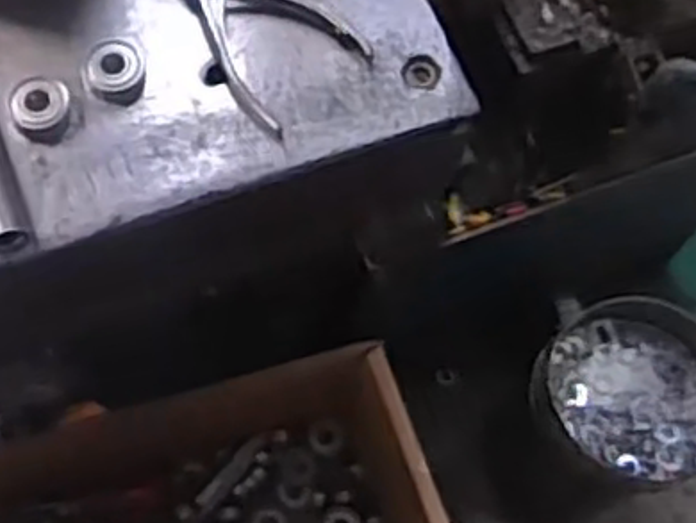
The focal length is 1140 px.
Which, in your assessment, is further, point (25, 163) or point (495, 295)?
point (495, 295)

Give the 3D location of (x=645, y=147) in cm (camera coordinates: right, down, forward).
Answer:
(21.1, -8.2, 83.0)

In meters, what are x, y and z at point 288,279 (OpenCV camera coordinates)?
(-0.048, 0.014, 0.921)

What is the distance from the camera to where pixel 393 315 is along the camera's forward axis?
0.974 m

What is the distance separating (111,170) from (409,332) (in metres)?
0.476

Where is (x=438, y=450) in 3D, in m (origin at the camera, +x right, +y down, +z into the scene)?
(0.075, 0.158, 0.974)

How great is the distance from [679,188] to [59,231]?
0.610 metres

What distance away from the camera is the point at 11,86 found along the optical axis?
0.556 meters

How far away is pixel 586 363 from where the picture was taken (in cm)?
82.9

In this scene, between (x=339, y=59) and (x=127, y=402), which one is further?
(x=127, y=402)

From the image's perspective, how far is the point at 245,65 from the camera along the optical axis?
1.892ft

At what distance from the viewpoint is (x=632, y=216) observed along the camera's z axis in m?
0.991

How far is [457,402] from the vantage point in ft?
3.223

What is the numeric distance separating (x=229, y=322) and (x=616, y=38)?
37.9cm

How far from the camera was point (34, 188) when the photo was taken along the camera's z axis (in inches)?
21.02

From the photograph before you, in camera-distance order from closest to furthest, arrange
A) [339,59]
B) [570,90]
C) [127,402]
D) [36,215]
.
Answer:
[36,215] < [339,59] < [570,90] < [127,402]

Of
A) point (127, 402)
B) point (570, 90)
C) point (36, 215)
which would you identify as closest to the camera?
point (36, 215)

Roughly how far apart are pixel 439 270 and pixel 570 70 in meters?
0.237

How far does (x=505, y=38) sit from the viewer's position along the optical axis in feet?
2.335

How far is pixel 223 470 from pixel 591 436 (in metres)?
0.284

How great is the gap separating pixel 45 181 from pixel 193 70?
98 mm

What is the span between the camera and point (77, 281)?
893 millimetres

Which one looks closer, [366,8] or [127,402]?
[366,8]
